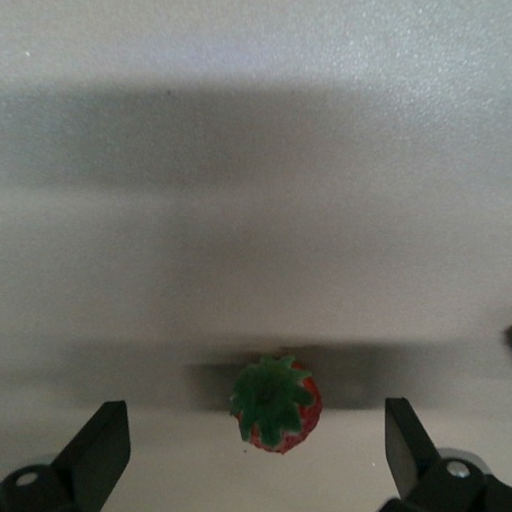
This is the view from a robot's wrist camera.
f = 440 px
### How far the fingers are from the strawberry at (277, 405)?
1.9 centimeters.

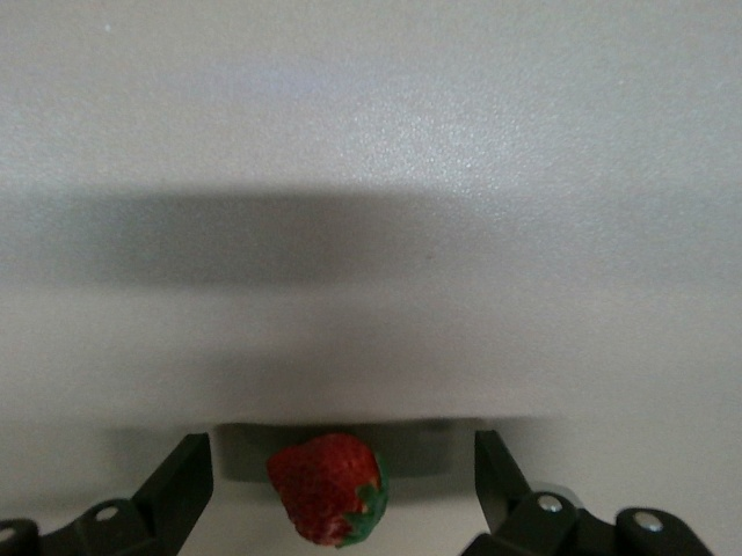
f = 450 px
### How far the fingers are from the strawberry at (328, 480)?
3.2 centimeters.

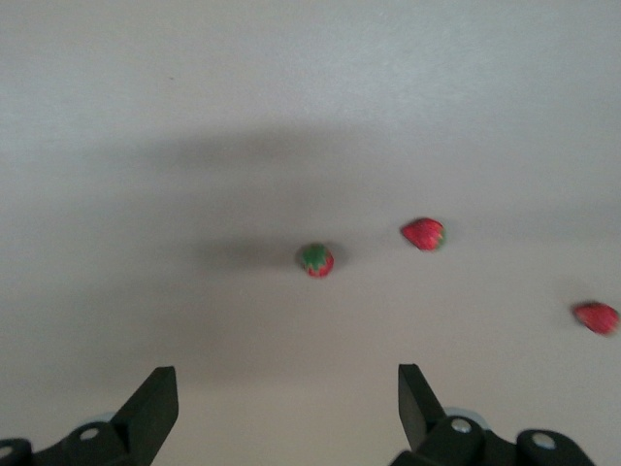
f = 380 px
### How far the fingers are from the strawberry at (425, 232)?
23.3 centimeters.

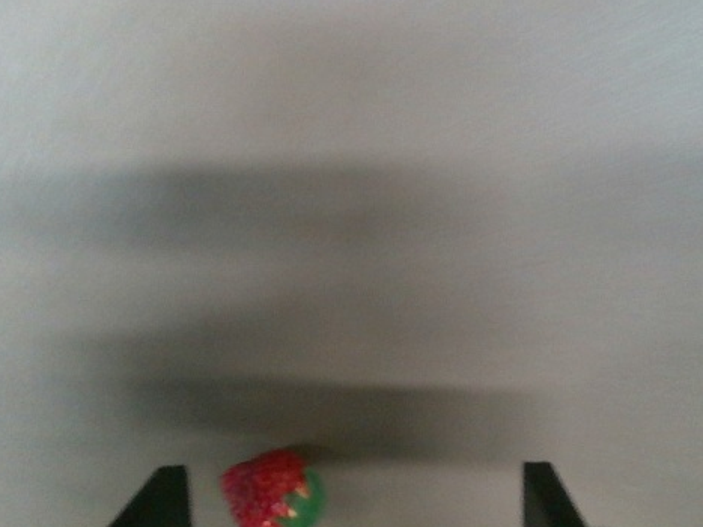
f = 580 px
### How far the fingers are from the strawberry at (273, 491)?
5.4 centimeters.

